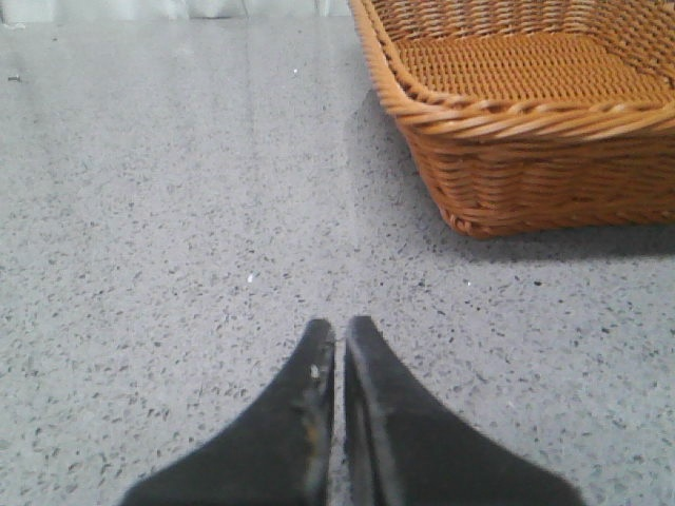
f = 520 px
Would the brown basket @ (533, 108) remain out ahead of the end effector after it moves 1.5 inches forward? yes
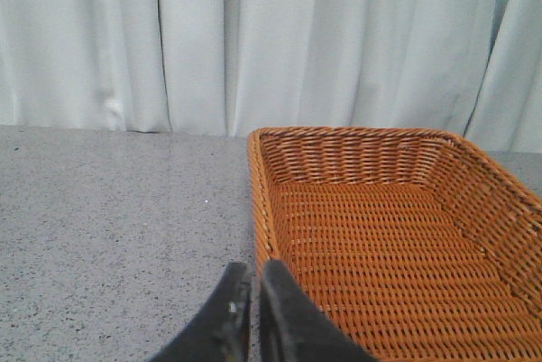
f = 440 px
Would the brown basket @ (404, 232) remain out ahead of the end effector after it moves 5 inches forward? yes
